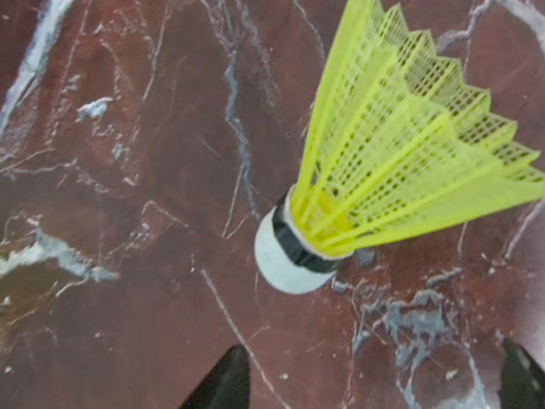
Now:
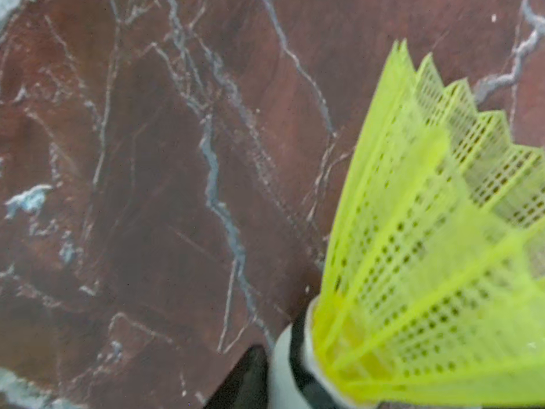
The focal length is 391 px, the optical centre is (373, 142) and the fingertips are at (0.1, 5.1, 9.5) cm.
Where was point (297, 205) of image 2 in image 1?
[294, 124]
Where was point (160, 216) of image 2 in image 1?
[190, 127]
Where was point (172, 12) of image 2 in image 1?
out of view
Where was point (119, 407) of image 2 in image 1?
[142, 277]
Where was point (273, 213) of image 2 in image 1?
[275, 130]
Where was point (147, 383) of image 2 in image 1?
[165, 259]
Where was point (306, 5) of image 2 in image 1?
out of view
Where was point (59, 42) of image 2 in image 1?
out of view
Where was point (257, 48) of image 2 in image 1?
[275, 2]
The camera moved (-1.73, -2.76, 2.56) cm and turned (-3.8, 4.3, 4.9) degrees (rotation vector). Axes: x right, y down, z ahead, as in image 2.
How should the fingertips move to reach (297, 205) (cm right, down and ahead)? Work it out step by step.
Same point in image 1: (294, 124)
Lens distortion: small
Without the rotation = (294, 124) rotated by (3.8, -4.3, -4.9) degrees = (260, 106)
Parallax in y = 106 - 205 = -99 px
Pixels from centre = 106 - 142 = -36 px
Depth = (focal length * move down - pixels from centre * move ahead) / parallax = (391 * (-2.76) - (-36) * 2.56) / (-99) = (-1079.16 - (-92.16)) / (-99) = -987 / (-99) = 10.0 cm
Right of the camera = (x - centre x) * depth / focal length = (297 - 373) * 10.0 / 391 = -1.9 cm
Down from the camera = (y - centre y) * depth / focal length = (205 - 142) * 10.0 / 391 = 1.6 cm
From the fingertips = (right, down, depth) - fingertips = (-1.9, 1.6, 10.0) - (0.1, 5.1, 9.5) = (-2.0, -3.5, 0.5) cm
Between the fingers? no
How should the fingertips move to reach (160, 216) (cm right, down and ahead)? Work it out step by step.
Same point in image 1: (190, 127)
Lens distortion: small
Without the rotation = (190, 127) rotated by (3.8, -4.3, -4.9) degrees = (150, 118)
Parallax in y = 118 - 216 = -98 px
Pixels from centre = 118 - 142 = -24 px
Depth = (focal length * move down - pixels from centre * move ahead) / parallax = (391 * (-2.76) - (-24) * 2.56) / (-98) = (-1079.16 - (-61.44)) / (-98) = -1017.72 / (-98) = 10.4 cm
Right of the camera: about -5.6 cm
Down from the camera: about 1.8 cm
From the fingertips = (right, down, depth) - fingertips = (-5.6, 1.8, 10.4) - (0.1, 5.1, 9.5) = (-5.7, -3.3, 0.9) cm
Between the fingers? no
